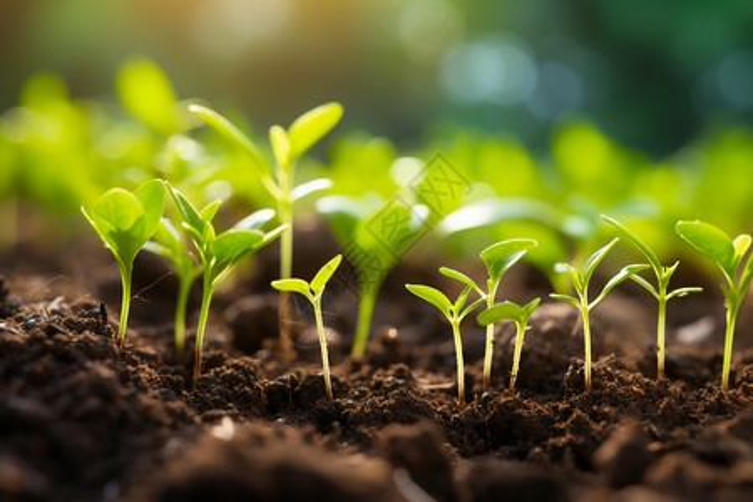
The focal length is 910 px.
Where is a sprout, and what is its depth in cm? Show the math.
Position in the image: (283, 173)
Opposite edges: (276, 126), (290, 350)
Size in pixels = √((290 - 276)² + (350 - 126)²) = 224 px
Physical size ≈ 7.5 cm
Depth = focal length · physical size / size in pixels = 910 · 7.5 / 224 = 30.5 cm
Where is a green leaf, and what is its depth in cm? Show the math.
Position in the image: (638, 245)
Opposite edges: (603, 215), (663, 270)
Size in pixels = √((663 - 603)² + (270 - 215)²) = 81 px
Physical size ≈ 2.3 cm
Depth = focal length · physical size / size in pixels = 910 · 2.3 / 81 = 25.8 cm
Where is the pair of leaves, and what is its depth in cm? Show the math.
Position in the image: (128, 218)
Opposite edges: (106, 243), (161, 181)
Size in pixels = √((161 - 106)² + (243 - 181)²) = 83 px
Physical size ≈ 2.3 cm
Depth = focal length · physical size / size in pixels = 910 · 2.3 / 83 = 25.2 cm
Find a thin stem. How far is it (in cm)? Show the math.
Position in the image: (203, 323)
Opposite edges: (194, 385), (208, 271)
Size in pixels = √((208 - 194)² + (385 - 271)²) = 115 px
Physical size ≈ 3.3 cm
Depth = focal length · physical size / size in pixels = 910 · 3.3 / 115 = 26.1 cm
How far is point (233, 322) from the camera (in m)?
0.333
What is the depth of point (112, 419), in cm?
22.9
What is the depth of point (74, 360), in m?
0.244
